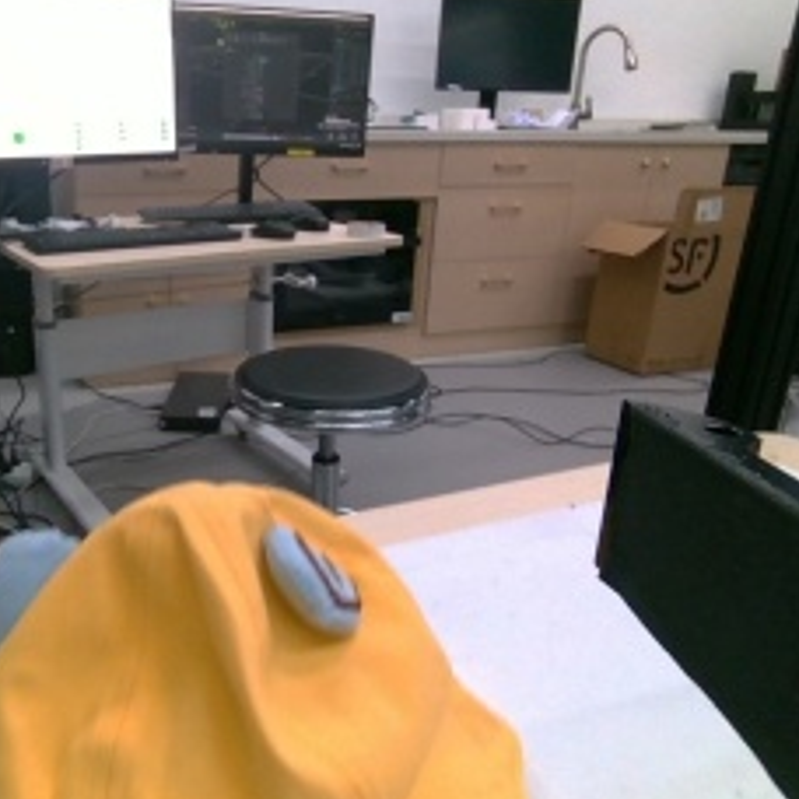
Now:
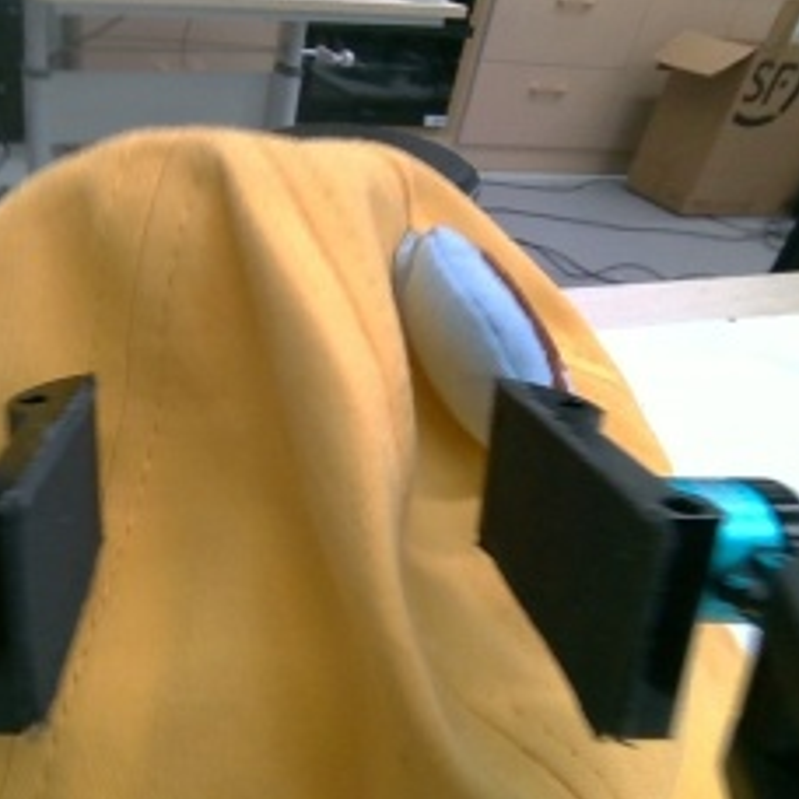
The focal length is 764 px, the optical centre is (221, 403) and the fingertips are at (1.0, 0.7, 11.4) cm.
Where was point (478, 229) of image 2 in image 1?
[307, 517]
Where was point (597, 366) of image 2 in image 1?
[382, 574]
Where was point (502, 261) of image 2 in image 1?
[310, 537]
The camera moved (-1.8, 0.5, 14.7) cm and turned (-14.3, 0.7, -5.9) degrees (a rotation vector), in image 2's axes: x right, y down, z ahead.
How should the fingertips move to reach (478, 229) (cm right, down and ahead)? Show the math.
In image 1: (307, 517)
Lens distortion: small
Without the rotation = (307, 517) rotated by (14.3, -0.7, 5.9) degrees = (295, 333)
Disparity in x = 295 - 478 = -183 px
Pixels from centre = 295 - 221 = 74 px
Depth = (focal length * move right - pixels from centre * move ahead) / disparity = (764 * (-1.8) - 74 * 14.7) / (-183) = (-1375.2 - 1087.8) / (-183) = -2463 / (-183) = 13.5 cm
Right of the camera = (x - centre x) * depth / focal length = (478 - 221) * 13.5 / 764 = 4.5 cm
Down from the camera = (y - centre y) * depth / focal length = (229 - 403) * 13.5 / 764 = -3.1 cm
From the fingertips = (right, down, depth) - fingertips = (4.5, -3.1, 13.5) - (1.0, 0.7, 11.4) = (3.5, -3.8, 2.1) cm
Between the fingers? no
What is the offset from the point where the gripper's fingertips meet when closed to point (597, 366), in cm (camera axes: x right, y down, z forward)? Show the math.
In image 1: (382, 574)
Lens distortion: small
Without the rotation = (382, 574) rotated by (14.3, -0.7, 5.9) degrees = (360, 395)
Disparity in x = 360 - 597 = -237 px
Pixels from centre = 360 - 221 = 139 px
Depth = (focal length * move right - pixels from centre * move ahead) / disparity = (764 * (-1.8) - 139 * 14.7) / (-237) = (-1375.2 - 2043.3) / (-237) = -3418.5 / (-237) = 14.4 cm
Right of the camera = (x - centre x) * depth / focal length = (597 - 221) * 14.4 / 764 = 7.1 cm
Down from the camera = (y - centre y) * depth / focal length = (366 - 403) * 14.4 / 764 = -0.7 cm
From the fingertips = (right, down, depth) - fingertips = (7.1, -0.7, 14.4) - (1.0, 0.7, 11.4) = (6.1, -1.4, 3.0) cm
Between the fingers? no
